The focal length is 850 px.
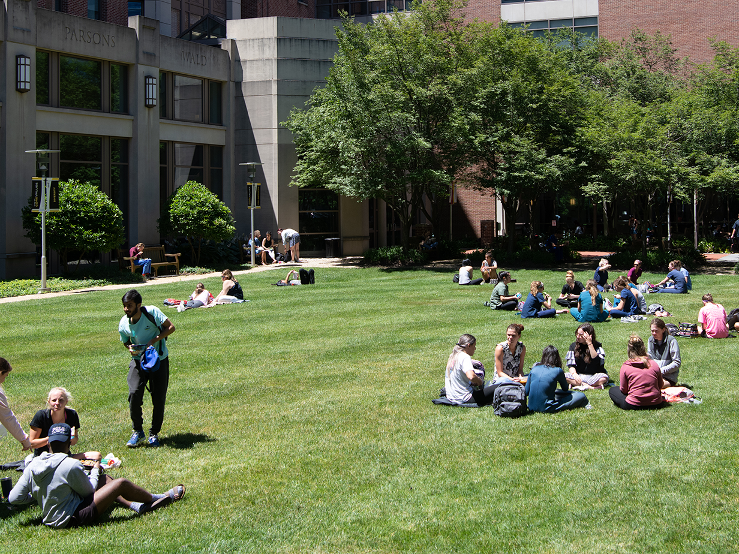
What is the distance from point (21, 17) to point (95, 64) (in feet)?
12.5

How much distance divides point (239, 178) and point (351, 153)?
28.8 ft

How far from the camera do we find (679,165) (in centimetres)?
2940

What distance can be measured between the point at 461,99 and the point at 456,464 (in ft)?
87.2

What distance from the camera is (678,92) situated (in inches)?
1430

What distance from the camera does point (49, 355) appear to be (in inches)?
615

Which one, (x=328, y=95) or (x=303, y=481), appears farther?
(x=328, y=95)

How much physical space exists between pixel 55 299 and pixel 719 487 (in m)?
20.7

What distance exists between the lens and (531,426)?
30.9 ft

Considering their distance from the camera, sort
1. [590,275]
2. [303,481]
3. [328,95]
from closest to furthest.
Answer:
[303,481] < [590,275] < [328,95]

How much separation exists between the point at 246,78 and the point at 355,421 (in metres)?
31.6

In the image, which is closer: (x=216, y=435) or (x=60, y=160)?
(x=216, y=435)

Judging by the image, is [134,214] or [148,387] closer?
[148,387]

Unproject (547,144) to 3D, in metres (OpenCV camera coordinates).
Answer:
(7.03, -5.21, 32.95)

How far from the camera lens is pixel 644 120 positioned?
30.6 metres

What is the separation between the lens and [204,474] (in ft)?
27.2

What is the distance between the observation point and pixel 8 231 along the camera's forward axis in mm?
29745

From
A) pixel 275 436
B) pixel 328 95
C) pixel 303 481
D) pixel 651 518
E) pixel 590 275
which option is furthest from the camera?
pixel 328 95

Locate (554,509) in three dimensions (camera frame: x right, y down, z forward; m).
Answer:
(1.52, 1.91, 6.86)

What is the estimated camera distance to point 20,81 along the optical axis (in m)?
29.7

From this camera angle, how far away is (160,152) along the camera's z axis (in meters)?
36.4

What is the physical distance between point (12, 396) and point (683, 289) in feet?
56.9

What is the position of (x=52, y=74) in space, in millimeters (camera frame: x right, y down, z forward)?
(-11455, -7366, 31665)
